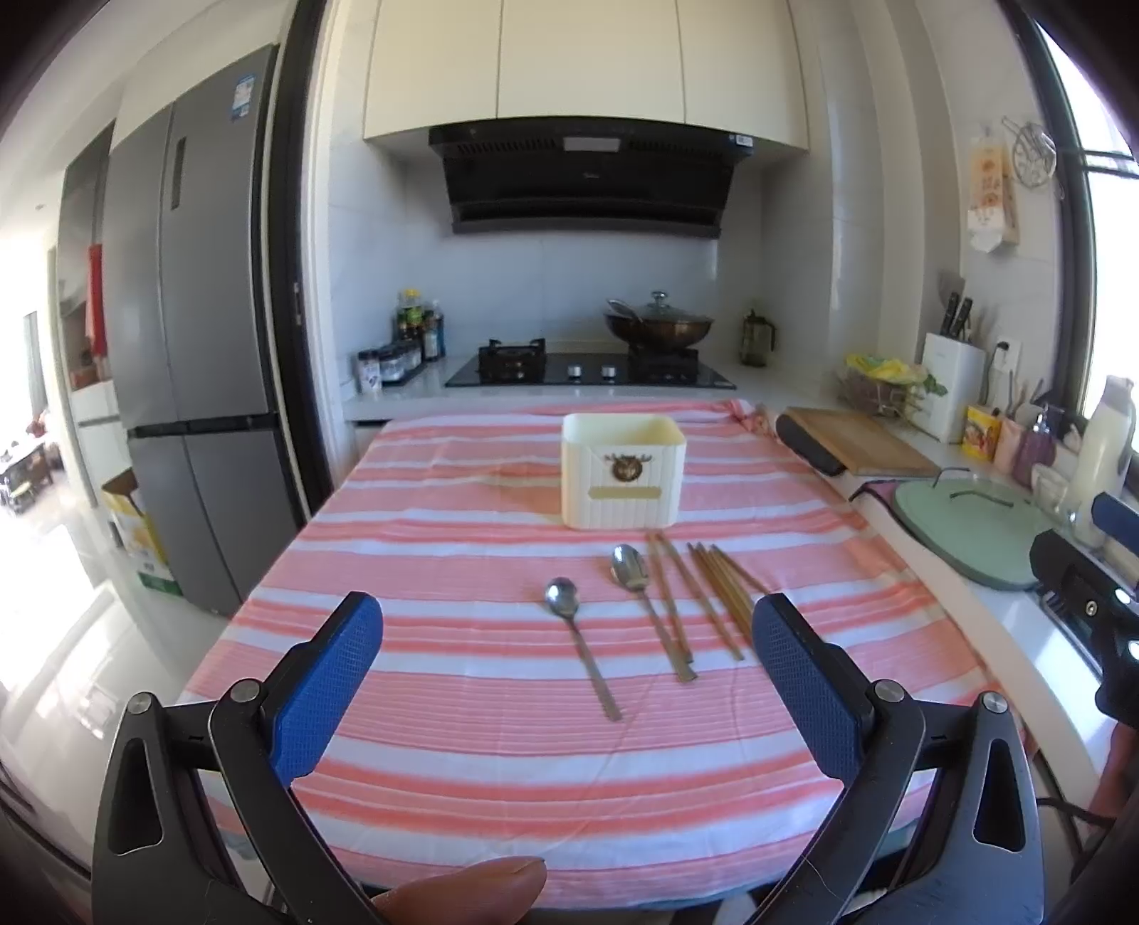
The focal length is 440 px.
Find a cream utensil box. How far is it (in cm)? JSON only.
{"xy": [623, 464], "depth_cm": 54.3}
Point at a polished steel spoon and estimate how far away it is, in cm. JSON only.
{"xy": [626, 566], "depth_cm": 48.6}
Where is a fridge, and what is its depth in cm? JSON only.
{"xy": [207, 467], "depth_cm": 98.4}
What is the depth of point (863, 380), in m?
0.89
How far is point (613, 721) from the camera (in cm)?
31.6
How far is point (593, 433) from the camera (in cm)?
64.6
